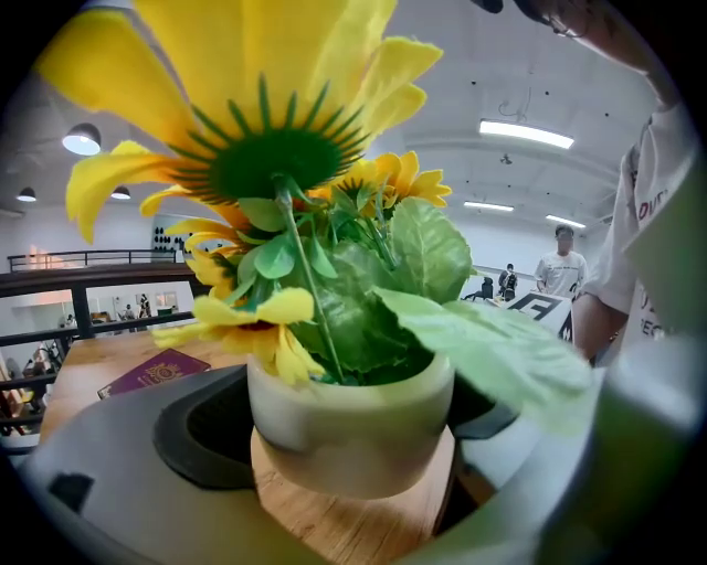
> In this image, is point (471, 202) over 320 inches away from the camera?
No
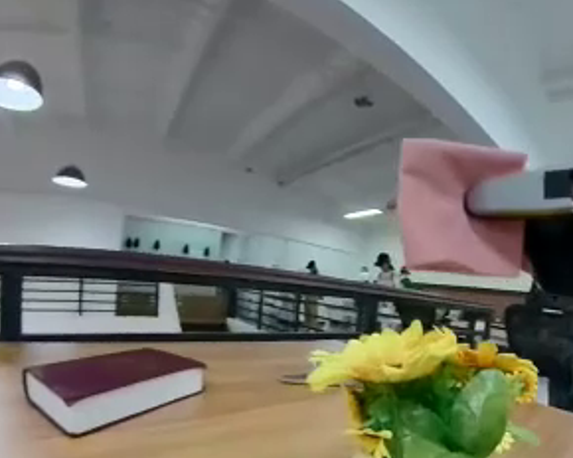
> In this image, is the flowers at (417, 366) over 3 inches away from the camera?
Yes
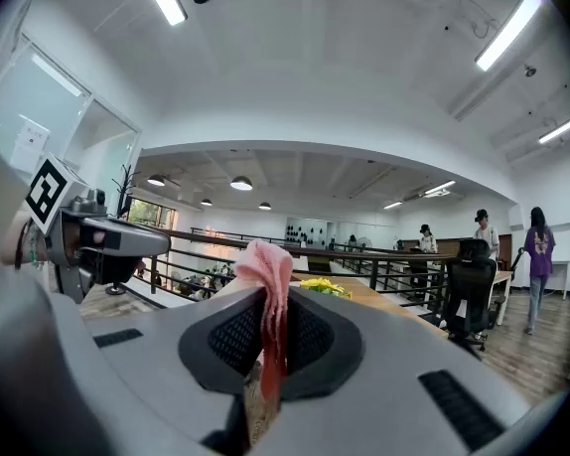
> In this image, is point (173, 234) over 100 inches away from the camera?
No
